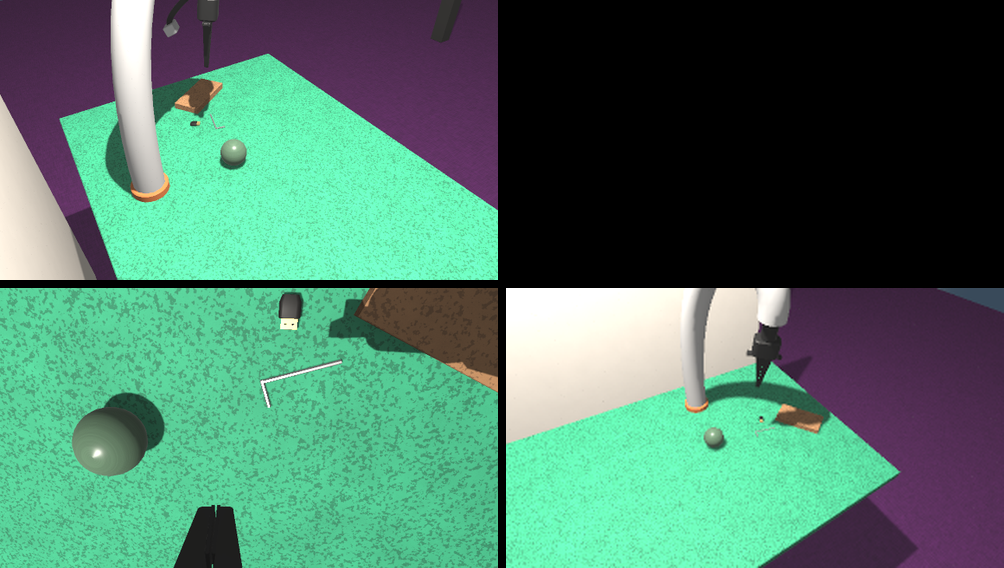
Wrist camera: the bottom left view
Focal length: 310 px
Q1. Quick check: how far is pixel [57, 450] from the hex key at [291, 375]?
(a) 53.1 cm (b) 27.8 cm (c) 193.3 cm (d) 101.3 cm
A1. b

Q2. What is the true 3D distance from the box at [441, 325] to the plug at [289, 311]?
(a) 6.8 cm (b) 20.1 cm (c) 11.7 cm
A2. c

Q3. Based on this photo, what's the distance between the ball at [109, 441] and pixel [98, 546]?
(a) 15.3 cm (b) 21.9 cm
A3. b

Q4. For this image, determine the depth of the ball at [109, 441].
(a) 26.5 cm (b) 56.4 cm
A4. a

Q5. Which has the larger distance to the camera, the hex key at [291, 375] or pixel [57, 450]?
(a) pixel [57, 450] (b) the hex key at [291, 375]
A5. a

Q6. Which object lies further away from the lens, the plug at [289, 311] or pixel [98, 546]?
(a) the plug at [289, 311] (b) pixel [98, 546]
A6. b

